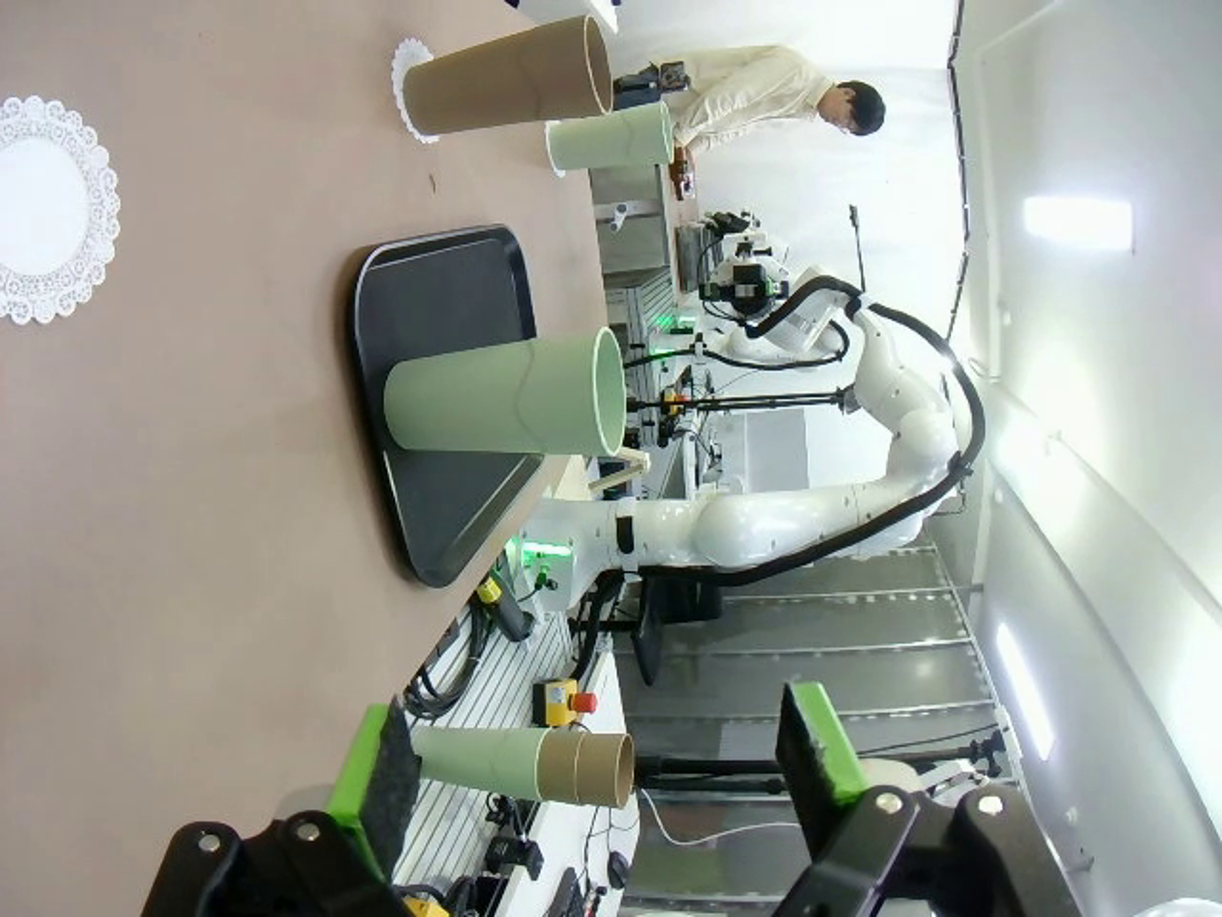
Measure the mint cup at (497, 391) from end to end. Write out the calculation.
Physical size ≈ 16.9 cm
Endpoints: (384, 391), (625, 391)
Size in the image = 625 − 384 = 241 px
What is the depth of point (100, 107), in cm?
21.7
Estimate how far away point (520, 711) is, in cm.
108.1
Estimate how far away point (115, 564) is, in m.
0.240
